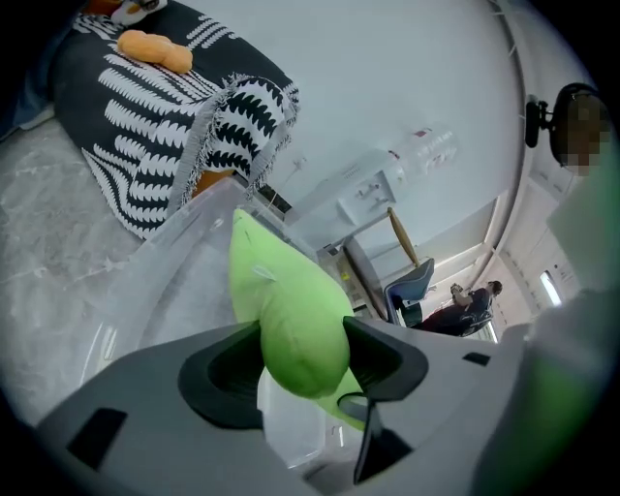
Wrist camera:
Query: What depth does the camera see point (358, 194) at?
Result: 771 mm
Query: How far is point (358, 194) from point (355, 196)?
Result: 25 mm
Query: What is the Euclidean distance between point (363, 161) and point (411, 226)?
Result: 913 mm
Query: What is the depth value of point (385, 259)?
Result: 1510 mm
